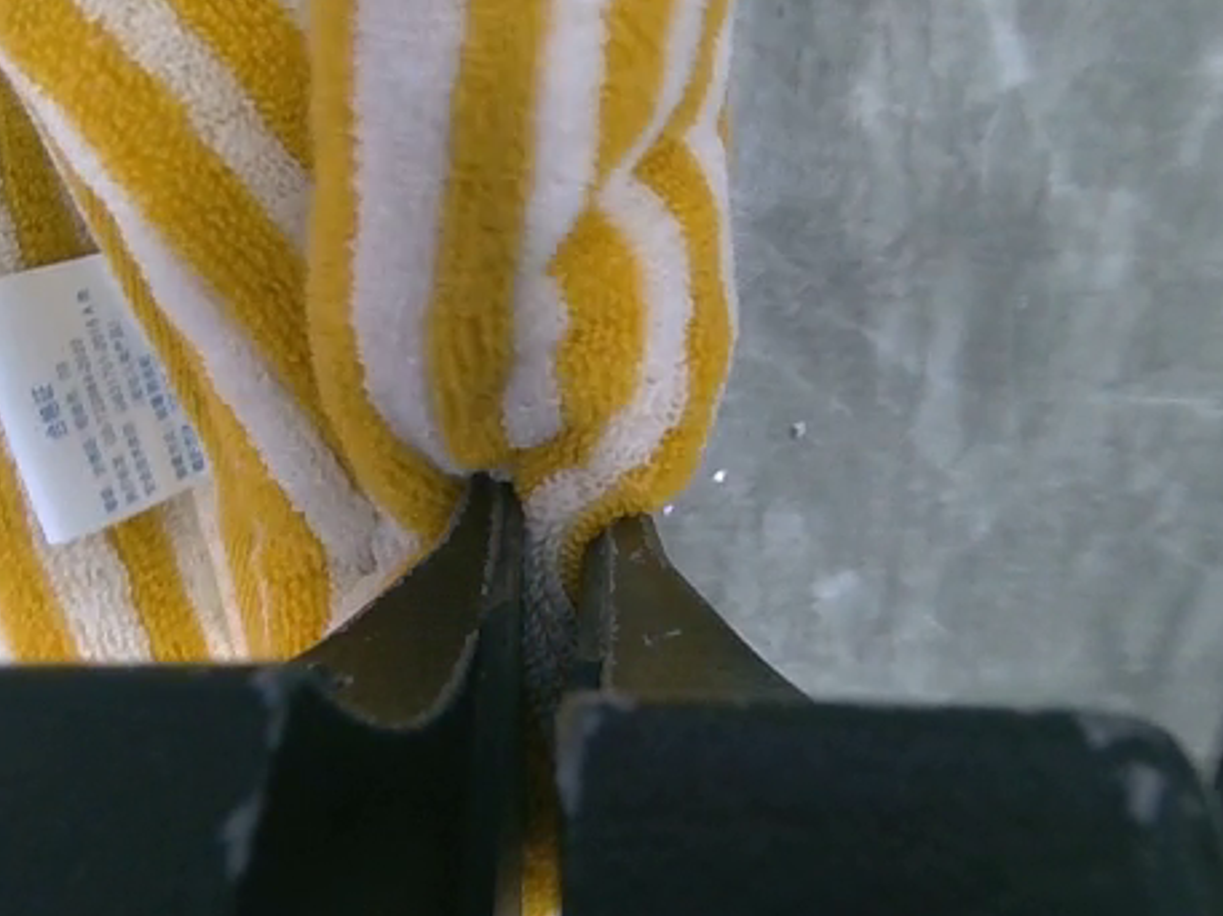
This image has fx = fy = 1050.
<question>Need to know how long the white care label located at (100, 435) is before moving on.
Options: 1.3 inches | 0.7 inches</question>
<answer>1.3 inches</answer>
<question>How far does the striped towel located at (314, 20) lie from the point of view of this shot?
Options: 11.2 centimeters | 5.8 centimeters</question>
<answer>11.2 centimeters</answer>
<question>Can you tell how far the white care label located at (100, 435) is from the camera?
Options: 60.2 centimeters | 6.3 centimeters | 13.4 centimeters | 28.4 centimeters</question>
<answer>13.4 centimeters</answer>
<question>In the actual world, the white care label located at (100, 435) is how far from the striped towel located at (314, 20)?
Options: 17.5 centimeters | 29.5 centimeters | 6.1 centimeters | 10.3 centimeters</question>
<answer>6.1 centimeters</answer>
